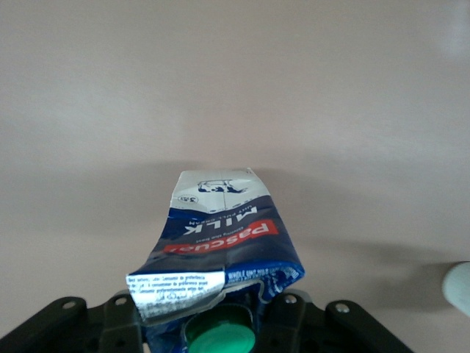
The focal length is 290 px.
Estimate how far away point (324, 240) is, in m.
0.417
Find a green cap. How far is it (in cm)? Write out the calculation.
Pixel: (221, 330)
Edge pixels: (185, 328), (250, 328)
Size in the image = 250 - 185 = 65 px
True size ≈ 2.7 cm
Distance = focal length × true size / size in the image = 290 × 2.7 / 65 = 12.0 cm
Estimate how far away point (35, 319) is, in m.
0.102
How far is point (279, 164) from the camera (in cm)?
39.4
